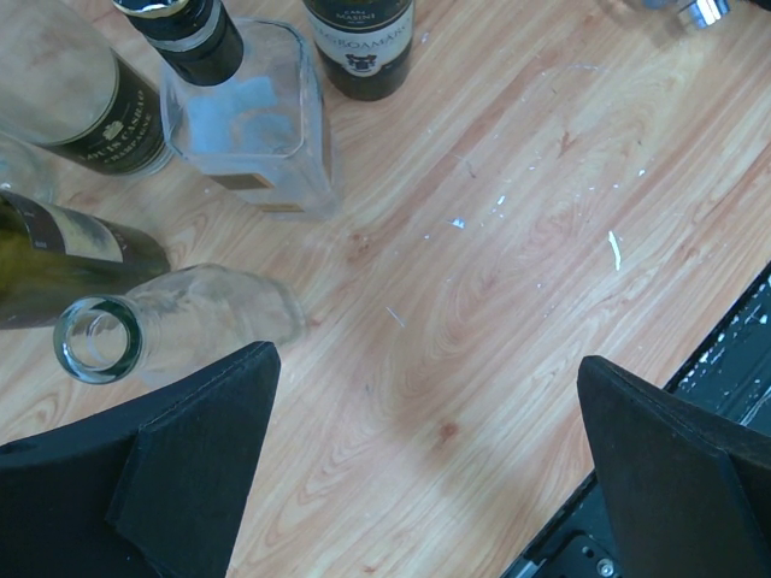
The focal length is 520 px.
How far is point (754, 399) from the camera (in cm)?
44.9
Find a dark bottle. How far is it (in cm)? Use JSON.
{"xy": [360, 27], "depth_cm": 31.1}
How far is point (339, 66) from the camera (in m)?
0.374
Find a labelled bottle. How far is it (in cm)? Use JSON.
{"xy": [12, 57], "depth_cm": 25.8}
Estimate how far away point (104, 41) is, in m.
0.315
